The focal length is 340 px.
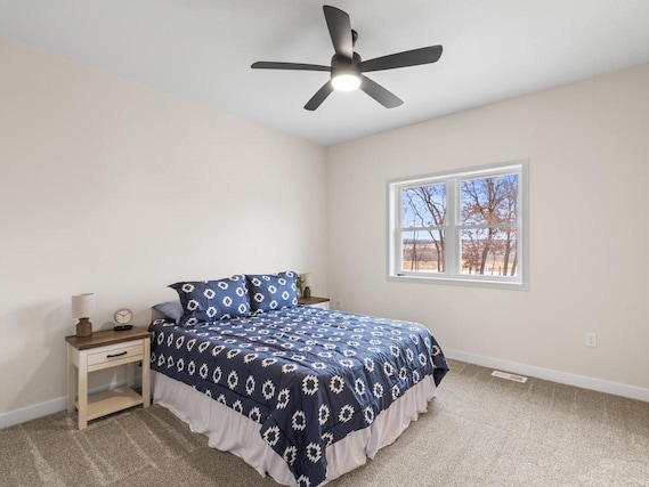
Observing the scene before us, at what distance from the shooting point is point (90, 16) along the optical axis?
88.7 inches

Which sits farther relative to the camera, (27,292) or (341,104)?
(341,104)

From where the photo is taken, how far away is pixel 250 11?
2.16 metres

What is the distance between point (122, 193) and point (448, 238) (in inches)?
133

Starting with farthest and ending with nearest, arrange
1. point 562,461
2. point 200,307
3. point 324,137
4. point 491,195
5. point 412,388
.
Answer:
point 324,137, point 491,195, point 200,307, point 412,388, point 562,461

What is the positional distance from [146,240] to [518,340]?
371 cm

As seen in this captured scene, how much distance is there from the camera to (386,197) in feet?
14.3

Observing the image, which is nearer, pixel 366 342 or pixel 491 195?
pixel 366 342

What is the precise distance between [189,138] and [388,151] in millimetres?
2331

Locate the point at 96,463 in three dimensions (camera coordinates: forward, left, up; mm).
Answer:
(2062, 1339, -1295)

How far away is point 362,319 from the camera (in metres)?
3.06

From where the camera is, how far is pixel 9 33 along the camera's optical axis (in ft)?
8.02

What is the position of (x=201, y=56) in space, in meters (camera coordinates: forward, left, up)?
(2.69, 0.95, 1.45)

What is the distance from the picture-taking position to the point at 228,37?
243 centimetres

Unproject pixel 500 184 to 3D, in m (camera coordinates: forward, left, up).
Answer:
(3.59, -1.88, 0.63)

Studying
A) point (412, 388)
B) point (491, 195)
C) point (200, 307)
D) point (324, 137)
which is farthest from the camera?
point (324, 137)

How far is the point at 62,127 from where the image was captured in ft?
9.02

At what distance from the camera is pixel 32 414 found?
259cm

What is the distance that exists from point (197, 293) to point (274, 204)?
1675 mm

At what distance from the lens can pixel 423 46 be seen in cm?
250

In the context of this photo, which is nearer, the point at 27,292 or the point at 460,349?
the point at 27,292

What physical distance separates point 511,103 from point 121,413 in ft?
14.5

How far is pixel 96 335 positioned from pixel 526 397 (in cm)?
351
